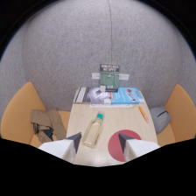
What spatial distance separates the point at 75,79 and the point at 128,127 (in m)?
0.53

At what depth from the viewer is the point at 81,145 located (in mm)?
305

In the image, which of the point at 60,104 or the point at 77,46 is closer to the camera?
the point at 77,46

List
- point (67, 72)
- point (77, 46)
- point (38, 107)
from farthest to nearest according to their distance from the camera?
point (38, 107)
point (67, 72)
point (77, 46)

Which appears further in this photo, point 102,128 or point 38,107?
point 38,107

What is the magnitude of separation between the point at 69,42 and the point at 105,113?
55.8cm

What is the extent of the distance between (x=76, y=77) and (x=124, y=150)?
60.6 cm

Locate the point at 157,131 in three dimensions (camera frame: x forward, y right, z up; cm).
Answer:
(46.3, 52.8, -29.3)

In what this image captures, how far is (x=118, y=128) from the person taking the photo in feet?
1.23

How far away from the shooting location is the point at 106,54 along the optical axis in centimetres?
47.2

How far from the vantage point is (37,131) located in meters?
0.55

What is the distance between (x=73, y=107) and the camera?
50.4cm

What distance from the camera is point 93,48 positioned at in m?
0.45

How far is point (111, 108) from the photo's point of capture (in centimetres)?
49.1

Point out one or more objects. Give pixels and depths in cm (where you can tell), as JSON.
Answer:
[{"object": "bag", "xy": [161, 120], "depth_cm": 49.2}, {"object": "orange pen", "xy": [143, 114], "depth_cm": 41.9}, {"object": "pale wooden table", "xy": [118, 122], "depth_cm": 40.0}, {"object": "dark sign", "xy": [109, 77], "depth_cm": 53.8}, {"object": "teal cap", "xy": [100, 115], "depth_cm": 38.0}, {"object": "red disc", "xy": [118, 144]}]

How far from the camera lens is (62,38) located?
37.8 cm

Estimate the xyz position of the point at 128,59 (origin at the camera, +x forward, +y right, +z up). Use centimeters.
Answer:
(47.9, 22.8, 28.5)

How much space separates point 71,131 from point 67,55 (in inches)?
20.53
